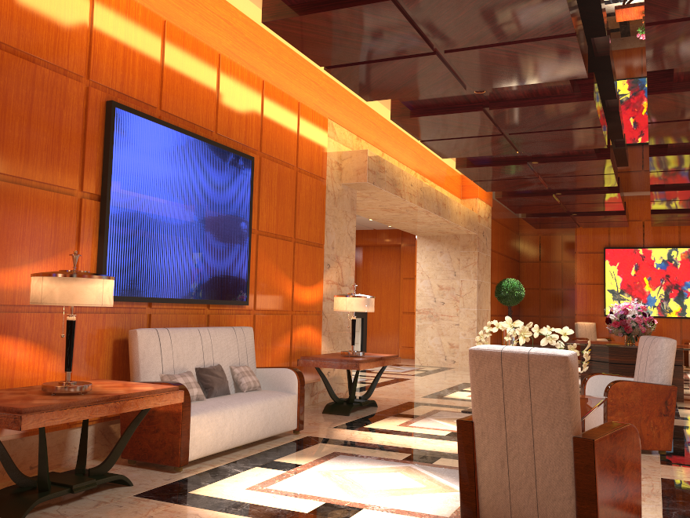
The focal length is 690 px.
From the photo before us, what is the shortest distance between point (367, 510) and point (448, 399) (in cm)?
531

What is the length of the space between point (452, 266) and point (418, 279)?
2.56 feet

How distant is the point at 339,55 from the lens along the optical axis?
591 cm

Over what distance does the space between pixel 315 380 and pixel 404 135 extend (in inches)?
189

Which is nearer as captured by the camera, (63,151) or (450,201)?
(63,151)

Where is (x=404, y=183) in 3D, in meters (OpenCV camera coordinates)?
(0.88, -1.11, 10.20)

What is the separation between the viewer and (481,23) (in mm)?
5202

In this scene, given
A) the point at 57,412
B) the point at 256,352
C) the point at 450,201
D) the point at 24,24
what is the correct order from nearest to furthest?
1. the point at 57,412
2. the point at 24,24
3. the point at 256,352
4. the point at 450,201

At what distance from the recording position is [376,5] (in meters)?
4.92

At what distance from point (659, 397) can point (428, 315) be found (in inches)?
351

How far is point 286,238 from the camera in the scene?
756cm

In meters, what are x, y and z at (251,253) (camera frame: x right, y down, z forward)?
(-0.93, -0.06, 6.84)

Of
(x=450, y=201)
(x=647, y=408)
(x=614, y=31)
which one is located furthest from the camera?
(x=450, y=201)

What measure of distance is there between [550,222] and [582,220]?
2.45 ft

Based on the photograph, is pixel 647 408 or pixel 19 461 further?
pixel 647 408

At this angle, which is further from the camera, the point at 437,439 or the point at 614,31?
the point at 614,31

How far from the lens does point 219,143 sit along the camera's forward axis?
634 centimetres

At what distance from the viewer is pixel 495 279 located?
1761 centimetres

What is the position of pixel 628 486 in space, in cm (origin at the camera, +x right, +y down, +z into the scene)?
(138, 111, 345)

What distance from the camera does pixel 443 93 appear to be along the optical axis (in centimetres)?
689

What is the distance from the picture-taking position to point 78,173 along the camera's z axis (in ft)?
15.7

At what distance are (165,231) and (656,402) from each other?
427cm

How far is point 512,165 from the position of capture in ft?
33.5
